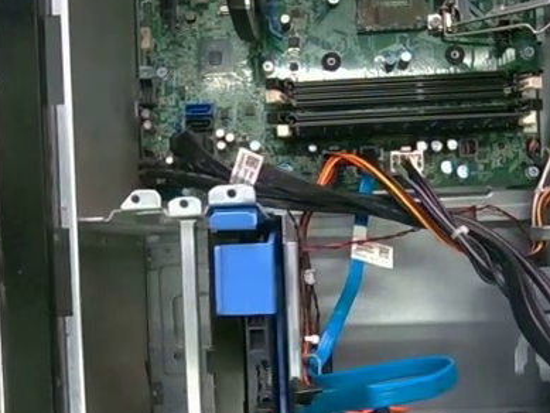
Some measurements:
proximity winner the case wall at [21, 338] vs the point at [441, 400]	case wall at [21, 338]
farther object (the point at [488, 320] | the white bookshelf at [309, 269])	can't see any white bookshelf
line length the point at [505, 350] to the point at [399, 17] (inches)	8.6
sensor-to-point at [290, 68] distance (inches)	14.0
